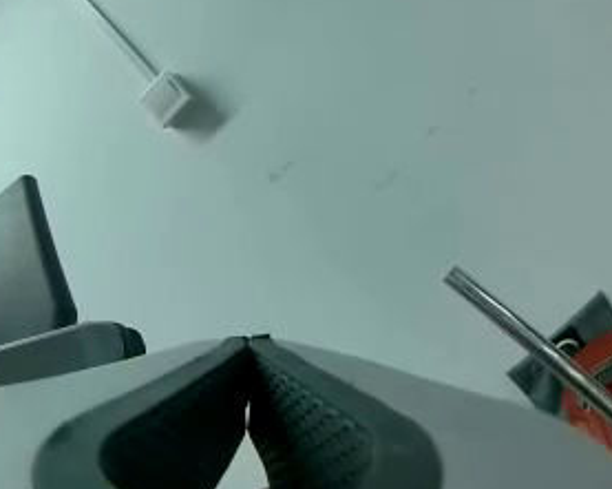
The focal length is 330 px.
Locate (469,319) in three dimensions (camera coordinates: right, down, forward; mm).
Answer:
(348, 169, 713)

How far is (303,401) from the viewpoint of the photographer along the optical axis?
0.284ft

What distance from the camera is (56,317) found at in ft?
0.532

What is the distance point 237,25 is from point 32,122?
66.2cm

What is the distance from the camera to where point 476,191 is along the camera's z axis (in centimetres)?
63.3

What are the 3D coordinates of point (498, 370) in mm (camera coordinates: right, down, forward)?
(440, 301, 742)

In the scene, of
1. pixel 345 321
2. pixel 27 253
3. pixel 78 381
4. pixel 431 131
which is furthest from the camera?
pixel 345 321

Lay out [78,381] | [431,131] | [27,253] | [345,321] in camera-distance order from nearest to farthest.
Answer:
1. [78,381]
2. [27,253]
3. [431,131]
4. [345,321]

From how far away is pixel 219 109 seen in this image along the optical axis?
0.640 meters

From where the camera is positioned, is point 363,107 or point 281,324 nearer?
point 363,107

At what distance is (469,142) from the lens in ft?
1.990

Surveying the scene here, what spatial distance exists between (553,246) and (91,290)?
1.118m

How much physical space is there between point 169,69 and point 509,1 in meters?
0.739

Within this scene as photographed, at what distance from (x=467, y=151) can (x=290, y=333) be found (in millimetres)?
531

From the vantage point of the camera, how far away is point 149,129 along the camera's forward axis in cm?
67.0

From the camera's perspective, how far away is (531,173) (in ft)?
2.001

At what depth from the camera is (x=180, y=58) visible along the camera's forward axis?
613 millimetres

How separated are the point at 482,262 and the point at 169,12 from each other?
0.868m

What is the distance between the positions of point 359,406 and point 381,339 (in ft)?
2.328

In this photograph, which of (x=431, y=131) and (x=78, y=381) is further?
(x=431, y=131)

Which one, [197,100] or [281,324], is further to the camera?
[281,324]

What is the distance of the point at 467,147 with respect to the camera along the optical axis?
60.9 cm

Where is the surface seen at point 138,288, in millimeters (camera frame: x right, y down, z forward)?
(-418, 126, 793)
